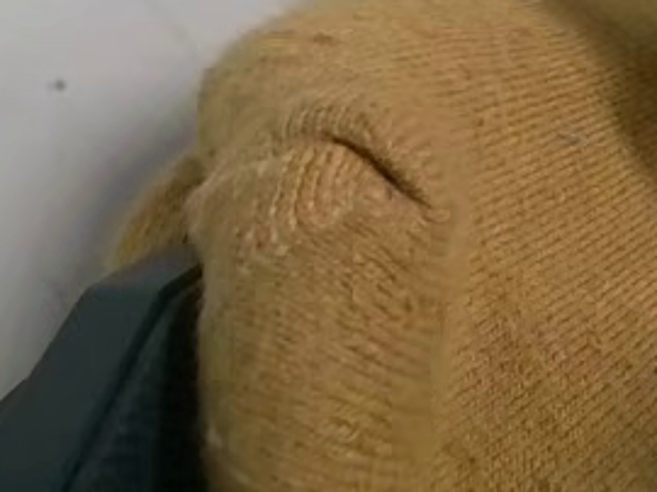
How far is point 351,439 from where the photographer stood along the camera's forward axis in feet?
0.233

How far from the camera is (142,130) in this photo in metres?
0.128

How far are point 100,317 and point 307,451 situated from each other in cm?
1.9

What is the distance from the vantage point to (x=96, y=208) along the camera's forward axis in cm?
11.8

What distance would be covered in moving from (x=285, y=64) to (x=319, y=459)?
38mm

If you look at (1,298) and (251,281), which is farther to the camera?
(1,298)

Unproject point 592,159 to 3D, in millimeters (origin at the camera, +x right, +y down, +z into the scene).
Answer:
(30, -10, 109)

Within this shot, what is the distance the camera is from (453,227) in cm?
8.6

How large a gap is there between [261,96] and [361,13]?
22 mm

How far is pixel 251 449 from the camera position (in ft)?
0.227

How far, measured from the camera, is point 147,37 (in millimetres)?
140

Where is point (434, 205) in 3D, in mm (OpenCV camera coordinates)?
(9, -3, 82)

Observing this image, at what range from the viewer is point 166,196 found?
10.8cm

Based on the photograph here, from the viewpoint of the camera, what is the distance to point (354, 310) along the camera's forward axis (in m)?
0.073

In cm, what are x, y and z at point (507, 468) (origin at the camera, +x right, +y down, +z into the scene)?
(1.6, 2.0, 8.7)

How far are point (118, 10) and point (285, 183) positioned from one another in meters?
0.078

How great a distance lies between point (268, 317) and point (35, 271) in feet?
0.157

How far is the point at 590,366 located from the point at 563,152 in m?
0.025

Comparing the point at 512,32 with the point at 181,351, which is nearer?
the point at 181,351

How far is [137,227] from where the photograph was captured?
10.8 centimetres

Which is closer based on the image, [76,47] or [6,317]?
[6,317]

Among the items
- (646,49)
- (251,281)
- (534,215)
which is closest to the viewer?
(251,281)

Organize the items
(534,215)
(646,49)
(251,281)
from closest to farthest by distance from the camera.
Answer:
(251,281)
(534,215)
(646,49)
